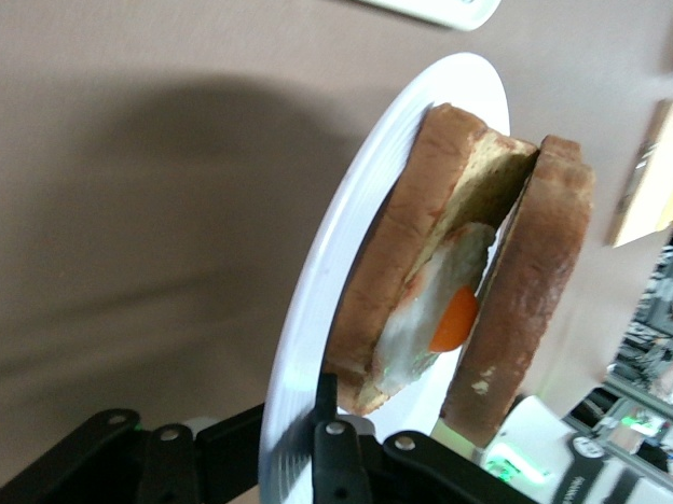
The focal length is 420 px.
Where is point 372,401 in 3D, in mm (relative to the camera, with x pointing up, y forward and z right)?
(-55, 154, 13)

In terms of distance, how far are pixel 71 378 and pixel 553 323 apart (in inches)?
27.21

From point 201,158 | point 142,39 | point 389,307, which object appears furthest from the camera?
point 201,158

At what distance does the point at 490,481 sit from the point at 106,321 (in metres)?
0.185

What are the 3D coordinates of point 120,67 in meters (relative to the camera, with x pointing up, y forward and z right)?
(0.076, 0.170, -0.088)

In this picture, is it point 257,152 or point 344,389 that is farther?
point 257,152

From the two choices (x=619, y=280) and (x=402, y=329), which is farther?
(x=619, y=280)

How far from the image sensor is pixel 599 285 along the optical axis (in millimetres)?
793

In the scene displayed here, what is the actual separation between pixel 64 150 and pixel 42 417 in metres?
0.130

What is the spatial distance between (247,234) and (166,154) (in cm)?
6.3

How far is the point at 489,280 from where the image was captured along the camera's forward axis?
143 millimetres

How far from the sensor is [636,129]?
60.8 centimetres

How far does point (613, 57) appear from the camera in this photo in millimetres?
467

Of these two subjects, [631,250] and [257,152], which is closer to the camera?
[257,152]

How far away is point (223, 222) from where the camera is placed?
226mm

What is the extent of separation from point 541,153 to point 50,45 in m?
0.182

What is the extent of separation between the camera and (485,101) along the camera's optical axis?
166 mm

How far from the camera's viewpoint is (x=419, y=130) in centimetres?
13.0

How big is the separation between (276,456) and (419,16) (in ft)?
0.849

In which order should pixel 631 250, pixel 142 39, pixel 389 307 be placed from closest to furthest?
pixel 389 307
pixel 142 39
pixel 631 250

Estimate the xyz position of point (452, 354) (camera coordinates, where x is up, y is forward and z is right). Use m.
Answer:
(-0.065, 0.262, 0.073)

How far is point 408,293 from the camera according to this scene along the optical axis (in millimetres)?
140

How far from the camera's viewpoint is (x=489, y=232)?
0.151m
